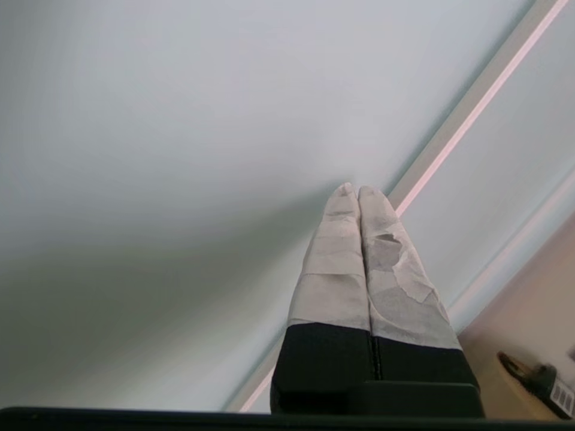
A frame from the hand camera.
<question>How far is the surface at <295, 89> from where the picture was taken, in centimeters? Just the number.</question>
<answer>16.8</answer>
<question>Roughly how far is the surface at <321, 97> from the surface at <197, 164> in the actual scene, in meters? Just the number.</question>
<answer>0.065</answer>
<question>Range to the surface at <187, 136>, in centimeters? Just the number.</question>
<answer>15.2</answer>
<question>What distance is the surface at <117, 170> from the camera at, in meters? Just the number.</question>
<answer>0.145</answer>
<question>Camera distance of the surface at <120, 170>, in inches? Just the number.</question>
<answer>5.7</answer>
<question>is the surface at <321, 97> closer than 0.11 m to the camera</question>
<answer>no</answer>
